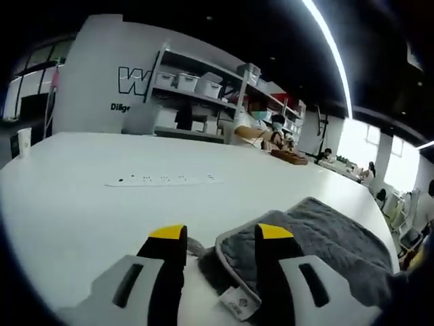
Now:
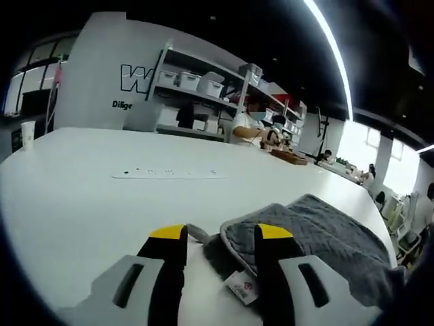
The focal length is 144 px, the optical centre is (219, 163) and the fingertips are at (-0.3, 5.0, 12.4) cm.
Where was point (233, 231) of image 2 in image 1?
[228, 244]
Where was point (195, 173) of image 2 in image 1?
[192, 178]
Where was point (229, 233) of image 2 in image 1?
[224, 247]
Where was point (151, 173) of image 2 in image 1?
[146, 180]
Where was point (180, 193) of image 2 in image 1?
[175, 201]
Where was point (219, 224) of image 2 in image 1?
[214, 237]
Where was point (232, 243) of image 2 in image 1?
[227, 258]
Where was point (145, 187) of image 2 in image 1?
[140, 195]
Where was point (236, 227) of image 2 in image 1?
[232, 239]
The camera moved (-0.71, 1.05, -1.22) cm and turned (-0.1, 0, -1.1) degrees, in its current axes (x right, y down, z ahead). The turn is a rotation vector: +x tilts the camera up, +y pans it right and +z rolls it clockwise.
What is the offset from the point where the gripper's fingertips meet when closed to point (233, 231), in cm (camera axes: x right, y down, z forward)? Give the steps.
Same point in image 1: (228, 244)
Lens distortion: too large to triangulate
Depth ≈ 16.0 cm
Right of the camera ≈ 1.7 cm
Down from the camera ≈ 8.3 cm
Offset = (right, down, depth) - fingertips = (1.7, 8.3, 16.0) - (-0.3, 5.0, 12.4) = (2.0, 3.3, 3.6) cm
Between the fingers? no
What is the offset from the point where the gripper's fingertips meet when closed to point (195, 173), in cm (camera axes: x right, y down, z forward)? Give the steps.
Same point in image 1: (192, 178)
Lens distortion: small
Corrected for the turn = (192, 178) rotated by (0.1, 0, 1.1) degrees = (192, 177)
Disparity in y = 177 - 173 = 4 px, too small to triangulate
Depth ≈ 35.8 cm
Right of the camera = (x - centre x) * depth / focal length = (195 - 219) * 35.8 / 144 = -6.0 cm
Down from the camera = (y - centre y) * depth / focal length = (173 - 163) * 35.8 / 144 = 2.5 cm
Offset = (right, down, depth) - fingertips = (-6.0, 2.5, 35.8) - (-0.3, 5.0, 12.4) = (-5.7, -2.5, 23.4) cm
Between the fingers? no
